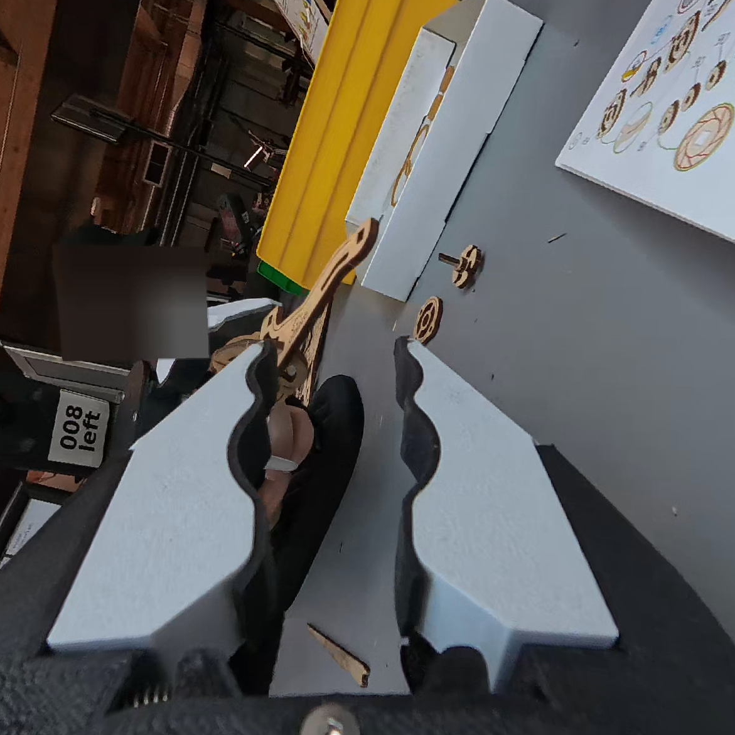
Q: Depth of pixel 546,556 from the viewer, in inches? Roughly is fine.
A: roughly 3 in
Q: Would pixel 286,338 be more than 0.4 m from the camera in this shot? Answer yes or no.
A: no
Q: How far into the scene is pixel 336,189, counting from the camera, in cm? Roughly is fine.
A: roughly 49 cm
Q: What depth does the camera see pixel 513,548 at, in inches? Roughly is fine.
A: roughly 3 in
